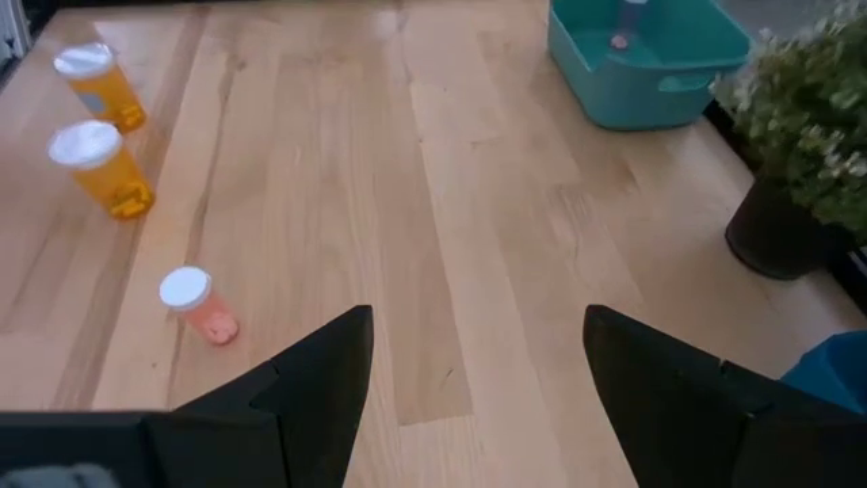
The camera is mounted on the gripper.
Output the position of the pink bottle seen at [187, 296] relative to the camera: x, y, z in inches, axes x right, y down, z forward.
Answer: (-5.5, 1.1, 9.7)
